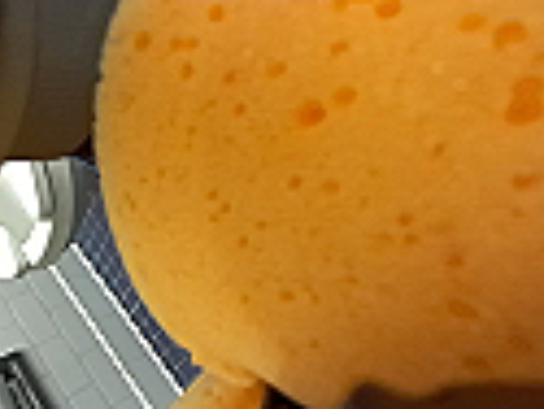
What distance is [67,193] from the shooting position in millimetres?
575

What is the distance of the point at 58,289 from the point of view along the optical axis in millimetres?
1098

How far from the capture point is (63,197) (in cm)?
57.2

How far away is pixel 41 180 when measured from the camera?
54.9 cm

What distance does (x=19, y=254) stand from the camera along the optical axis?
24.40 inches

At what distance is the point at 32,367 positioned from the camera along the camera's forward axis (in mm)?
915

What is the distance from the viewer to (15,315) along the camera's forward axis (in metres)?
0.981
